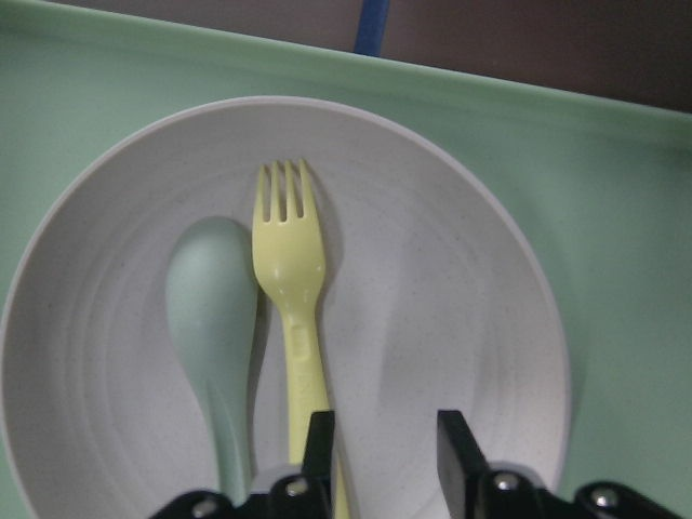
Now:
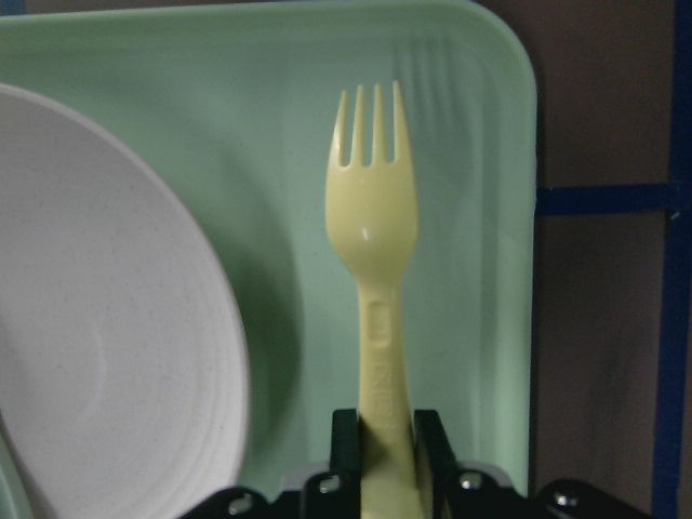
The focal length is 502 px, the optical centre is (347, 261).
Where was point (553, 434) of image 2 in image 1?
out of view
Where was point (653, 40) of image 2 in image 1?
out of view
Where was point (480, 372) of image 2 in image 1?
out of view
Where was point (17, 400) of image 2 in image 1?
[274, 422]
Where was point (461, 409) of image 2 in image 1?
out of view
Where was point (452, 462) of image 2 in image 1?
on the gripper
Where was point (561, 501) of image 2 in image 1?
on the gripper
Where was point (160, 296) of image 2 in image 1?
[454, 354]
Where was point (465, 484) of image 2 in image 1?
on the gripper
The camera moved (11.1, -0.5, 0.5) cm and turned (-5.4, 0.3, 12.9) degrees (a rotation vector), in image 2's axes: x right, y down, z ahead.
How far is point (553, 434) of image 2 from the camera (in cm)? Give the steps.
Match in image 1: out of view, so can't triangulate
Depth by eye: about 18.7 cm
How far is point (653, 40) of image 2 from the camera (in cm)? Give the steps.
Match in image 1: out of view, so can't triangulate
Depth by eye: about 17.0 cm
